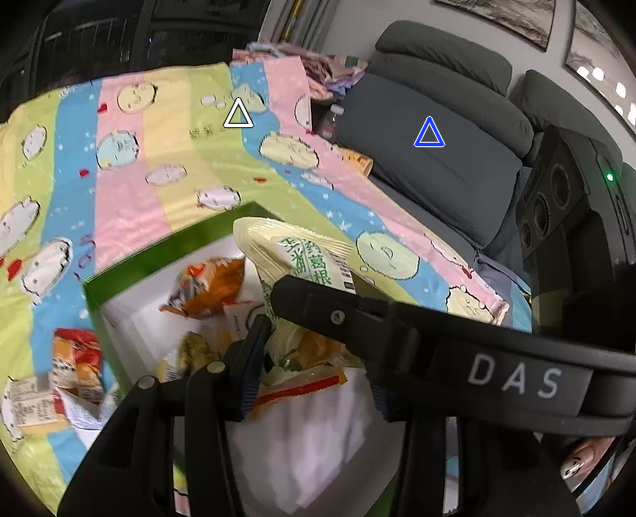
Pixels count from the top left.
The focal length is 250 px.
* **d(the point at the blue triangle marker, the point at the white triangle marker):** 534 mm
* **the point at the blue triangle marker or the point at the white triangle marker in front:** the point at the white triangle marker
